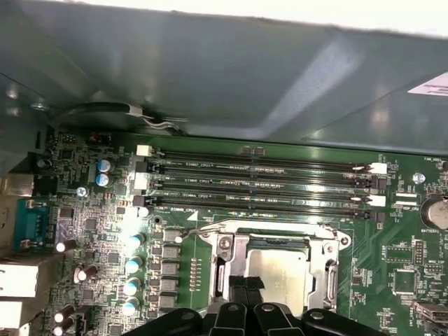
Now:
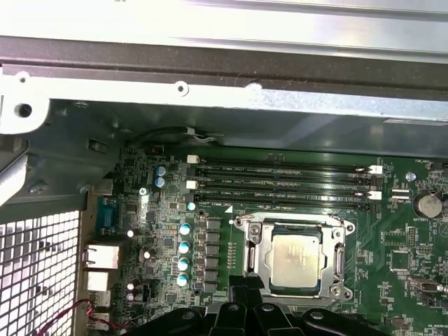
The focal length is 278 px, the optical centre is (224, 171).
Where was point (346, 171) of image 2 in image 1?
[341, 169]
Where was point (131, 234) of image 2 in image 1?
[61, 248]
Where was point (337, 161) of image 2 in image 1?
[329, 157]
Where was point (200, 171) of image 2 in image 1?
[154, 167]
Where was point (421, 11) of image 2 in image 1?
out of view
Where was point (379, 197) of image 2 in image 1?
[381, 203]
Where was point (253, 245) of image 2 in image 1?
[223, 262]
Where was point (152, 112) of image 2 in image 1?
[58, 72]
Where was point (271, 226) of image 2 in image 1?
[246, 238]
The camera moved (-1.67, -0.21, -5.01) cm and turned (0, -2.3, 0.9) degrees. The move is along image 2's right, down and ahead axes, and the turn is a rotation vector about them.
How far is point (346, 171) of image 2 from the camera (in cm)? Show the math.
Match in image 1: (341, 169)
Lens distortion: small
Without the rotation = (341, 169) rotated by (0, 2.3, -0.9) degrees = (354, 167)
Shift in x = 354 - 346 = 8 px, too small to triangulate
Estimated depth: about 23.5 cm
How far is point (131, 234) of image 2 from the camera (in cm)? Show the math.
Match in image 1: (61, 248)
Lens distortion: small
Without the rotation = (61, 248) rotated by (0, 2.3, -0.9) degrees = (77, 249)
Shift in x = 77 - 131 = -54 px
Pixels from centre = 77 - 224 = -147 px
Depth = (focal length * move right - pixels from centre * move ahead) / shift = (278 * (-1.67) - (-147) * (-5.01)) / (-54) = (-464.26 - 736.47) / (-54) = -1200.73 / (-54) = 22.2 cm
